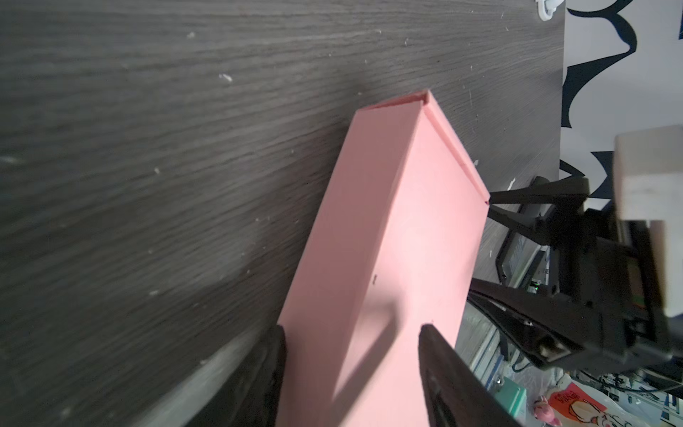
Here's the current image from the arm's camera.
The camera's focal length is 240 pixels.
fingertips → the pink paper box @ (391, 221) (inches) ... 1.9
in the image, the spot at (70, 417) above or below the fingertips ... below
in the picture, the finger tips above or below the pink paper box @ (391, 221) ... below
